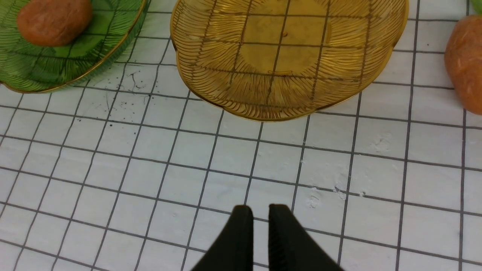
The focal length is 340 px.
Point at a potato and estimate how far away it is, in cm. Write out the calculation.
Pixel: (464, 45)
Edge pixels: (463, 18), (463, 105)
Size in the image = 105 - 18 = 87 px
Physical size: about 8.0 cm
Depth = focal length * physical size / size in the image = 340 * 8.0 / 87 = 31.3 cm
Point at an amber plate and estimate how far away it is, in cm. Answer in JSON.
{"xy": [280, 57], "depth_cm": 39.3}
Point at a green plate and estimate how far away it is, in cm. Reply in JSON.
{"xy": [39, 69], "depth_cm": 46.7}
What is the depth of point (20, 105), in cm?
45.7
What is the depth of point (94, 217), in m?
0.376
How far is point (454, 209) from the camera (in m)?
0.302
